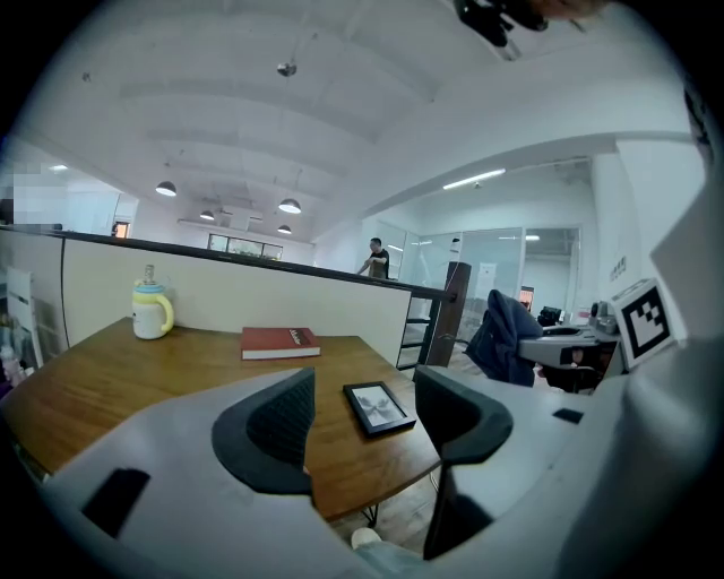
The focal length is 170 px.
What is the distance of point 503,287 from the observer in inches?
95.77

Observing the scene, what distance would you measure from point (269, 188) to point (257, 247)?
189.3 centimetres

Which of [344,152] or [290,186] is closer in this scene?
[344,152]

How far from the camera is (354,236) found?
360.0 cm

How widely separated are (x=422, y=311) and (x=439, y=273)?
2840 millimetres

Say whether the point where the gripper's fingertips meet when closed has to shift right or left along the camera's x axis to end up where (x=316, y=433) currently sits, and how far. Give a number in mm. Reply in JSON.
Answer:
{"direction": "left", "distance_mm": 95}

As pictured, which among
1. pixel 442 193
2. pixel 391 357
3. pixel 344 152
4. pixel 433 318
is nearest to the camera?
pixel 391 357

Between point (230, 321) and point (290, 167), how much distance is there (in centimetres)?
437.1

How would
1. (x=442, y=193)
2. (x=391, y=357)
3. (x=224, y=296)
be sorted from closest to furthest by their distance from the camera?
(x=224, y=296), (x=391, y=357), (x=442, y=193)

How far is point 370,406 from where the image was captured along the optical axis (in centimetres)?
32.5

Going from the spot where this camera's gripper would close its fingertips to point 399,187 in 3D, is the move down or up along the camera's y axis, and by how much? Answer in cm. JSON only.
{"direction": "up", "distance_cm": 136.9}

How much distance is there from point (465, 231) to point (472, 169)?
7.142 feet

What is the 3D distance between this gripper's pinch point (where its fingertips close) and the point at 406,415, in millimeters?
303

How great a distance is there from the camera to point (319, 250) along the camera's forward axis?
5085 mm

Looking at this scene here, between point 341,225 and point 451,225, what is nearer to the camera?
point 451,225

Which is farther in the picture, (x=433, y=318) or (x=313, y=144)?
(x=313, y=144)

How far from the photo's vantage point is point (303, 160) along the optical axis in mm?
3220

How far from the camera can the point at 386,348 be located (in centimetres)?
88.3

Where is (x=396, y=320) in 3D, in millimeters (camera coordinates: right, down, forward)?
(166, 182, 894)

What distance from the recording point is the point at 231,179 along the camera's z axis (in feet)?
11.447

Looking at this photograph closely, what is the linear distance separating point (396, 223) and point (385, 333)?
3569 millimetres

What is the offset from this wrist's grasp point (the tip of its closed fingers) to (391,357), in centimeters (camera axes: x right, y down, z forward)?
(14.1, 35.0, 80.4)

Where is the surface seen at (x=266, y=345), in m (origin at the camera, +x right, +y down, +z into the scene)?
(-0.295, 0.175, 0.450)

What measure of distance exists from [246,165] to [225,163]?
0.550 m

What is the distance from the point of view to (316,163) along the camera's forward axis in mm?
3347

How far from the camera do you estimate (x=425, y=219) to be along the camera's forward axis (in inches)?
157.99

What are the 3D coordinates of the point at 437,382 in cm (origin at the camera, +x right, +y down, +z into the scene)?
(3.3, 4.4, 6.9)
